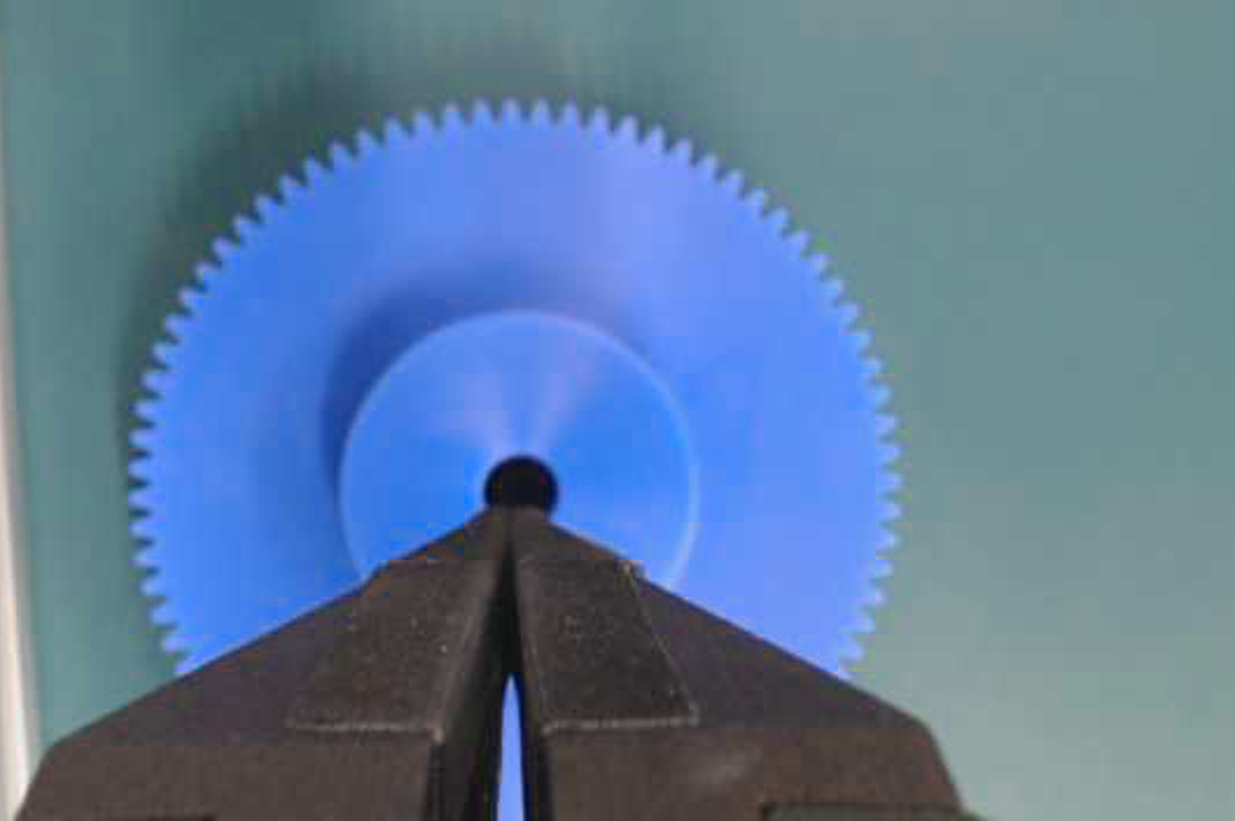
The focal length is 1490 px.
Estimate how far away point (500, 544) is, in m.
0.150
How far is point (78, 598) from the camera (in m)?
0.256
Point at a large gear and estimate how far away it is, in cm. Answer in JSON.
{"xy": [766, 367], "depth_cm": 24.9}
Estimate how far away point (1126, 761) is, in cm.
26.7
